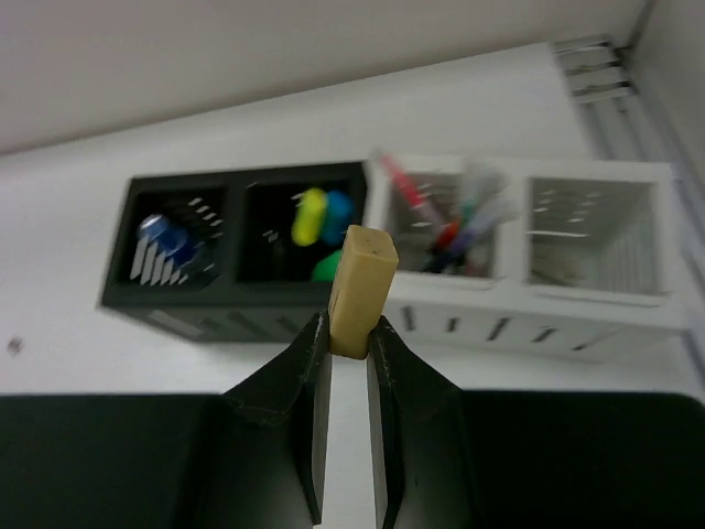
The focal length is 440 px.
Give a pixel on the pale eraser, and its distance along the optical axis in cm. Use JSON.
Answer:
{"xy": [359, 289], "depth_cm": 11.8}

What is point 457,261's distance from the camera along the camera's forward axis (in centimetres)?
31.2

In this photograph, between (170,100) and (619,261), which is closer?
(619,261)

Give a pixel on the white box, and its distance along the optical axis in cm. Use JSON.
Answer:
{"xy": [551, 320], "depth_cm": 25.7}

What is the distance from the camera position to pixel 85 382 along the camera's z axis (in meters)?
0.417

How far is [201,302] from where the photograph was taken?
0.287 metres

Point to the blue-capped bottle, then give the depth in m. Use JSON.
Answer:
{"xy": [165, 240], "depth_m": 0.290}

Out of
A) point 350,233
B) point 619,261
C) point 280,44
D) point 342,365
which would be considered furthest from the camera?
point 280,44

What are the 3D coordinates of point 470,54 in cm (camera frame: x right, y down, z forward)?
(14.0, -23.9, 49.5)

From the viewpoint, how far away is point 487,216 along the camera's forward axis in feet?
0.892

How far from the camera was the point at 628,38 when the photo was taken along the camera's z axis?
496 mm

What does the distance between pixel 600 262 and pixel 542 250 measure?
4.5 cm

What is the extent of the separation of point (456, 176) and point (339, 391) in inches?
8.06

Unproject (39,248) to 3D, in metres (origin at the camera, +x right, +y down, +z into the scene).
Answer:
(-0.352, -0.016, 0.488)

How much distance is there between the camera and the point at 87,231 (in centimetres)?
48.5

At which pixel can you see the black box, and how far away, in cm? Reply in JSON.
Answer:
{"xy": [165, 300], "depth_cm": 29.1}

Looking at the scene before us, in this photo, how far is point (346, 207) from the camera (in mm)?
302

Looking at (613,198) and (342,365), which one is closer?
(613,198)

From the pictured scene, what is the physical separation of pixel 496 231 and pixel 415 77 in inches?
11.27

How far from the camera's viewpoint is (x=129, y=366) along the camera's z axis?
416mm

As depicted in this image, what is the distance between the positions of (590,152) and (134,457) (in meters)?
0.480
